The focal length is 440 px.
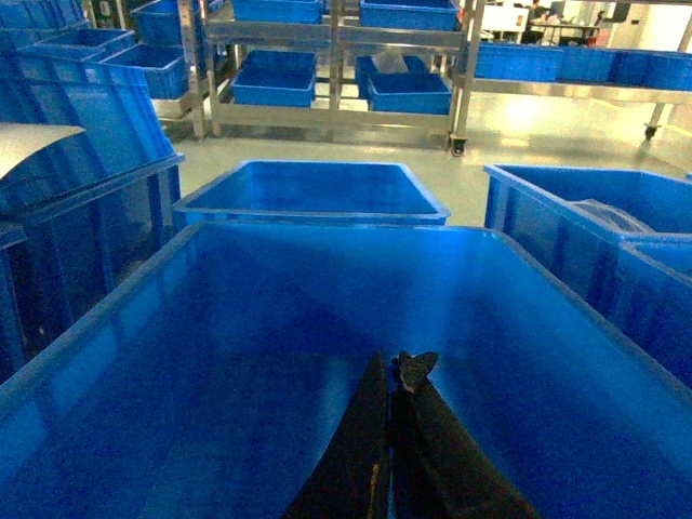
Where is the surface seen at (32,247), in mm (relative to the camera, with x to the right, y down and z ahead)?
(-337, -24, 458)

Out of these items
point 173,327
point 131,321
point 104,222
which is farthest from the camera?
point 104,222

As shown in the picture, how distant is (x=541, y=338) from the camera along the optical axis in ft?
1.101

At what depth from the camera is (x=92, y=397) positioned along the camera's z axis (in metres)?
0.239

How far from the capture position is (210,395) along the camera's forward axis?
43.3 centimetres

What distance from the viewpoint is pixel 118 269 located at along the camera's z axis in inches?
25.20

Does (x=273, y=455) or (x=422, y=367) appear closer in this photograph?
(x=422, y=367)

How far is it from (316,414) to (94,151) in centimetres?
46.3

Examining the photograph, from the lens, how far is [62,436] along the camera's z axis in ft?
0.704

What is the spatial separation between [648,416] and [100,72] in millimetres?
774

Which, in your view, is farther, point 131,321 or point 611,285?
point 611,285

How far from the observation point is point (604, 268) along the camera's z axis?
480 mm

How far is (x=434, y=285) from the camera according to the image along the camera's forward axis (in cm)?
47.5

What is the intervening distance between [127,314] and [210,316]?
7.17 inches

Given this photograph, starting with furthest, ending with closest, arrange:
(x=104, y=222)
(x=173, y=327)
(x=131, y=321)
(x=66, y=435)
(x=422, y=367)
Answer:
1. (x=104, y=222)
2. (x=173, y=327)
3. (x=131, y=321)
4. (x=66, y=435)
5. (x=422, y=367)

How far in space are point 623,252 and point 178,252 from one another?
16.06 inches

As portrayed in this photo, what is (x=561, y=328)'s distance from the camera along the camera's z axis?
0.308 m

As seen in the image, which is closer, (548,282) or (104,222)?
(548,282)

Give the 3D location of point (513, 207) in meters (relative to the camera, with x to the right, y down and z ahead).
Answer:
(0.272, -0.108, 0.752)

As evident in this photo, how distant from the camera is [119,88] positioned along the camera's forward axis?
0.694 m

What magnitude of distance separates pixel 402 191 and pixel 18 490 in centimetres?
67.7

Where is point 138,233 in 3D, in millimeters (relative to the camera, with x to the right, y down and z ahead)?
(-351, -60, 712)
